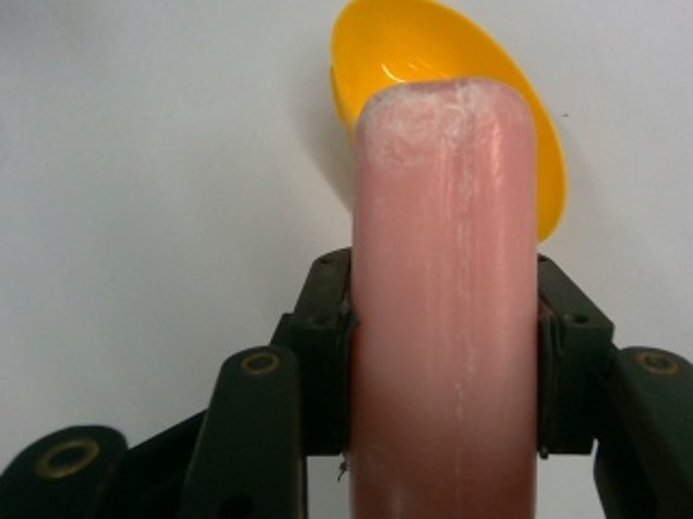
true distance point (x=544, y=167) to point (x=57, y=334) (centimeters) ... 23
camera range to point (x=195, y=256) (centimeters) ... 24
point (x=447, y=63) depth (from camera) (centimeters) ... 20
